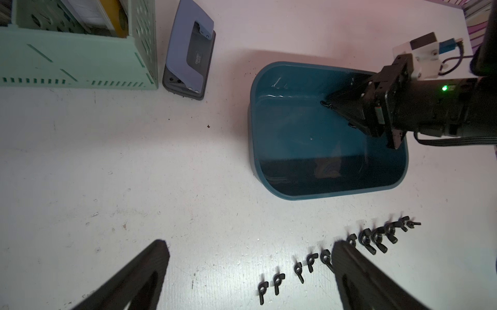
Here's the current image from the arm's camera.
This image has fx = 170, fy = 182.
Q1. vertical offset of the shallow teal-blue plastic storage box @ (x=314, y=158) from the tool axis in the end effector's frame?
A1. 5.1cm down

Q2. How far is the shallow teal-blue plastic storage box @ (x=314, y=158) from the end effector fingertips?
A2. 22.7cm

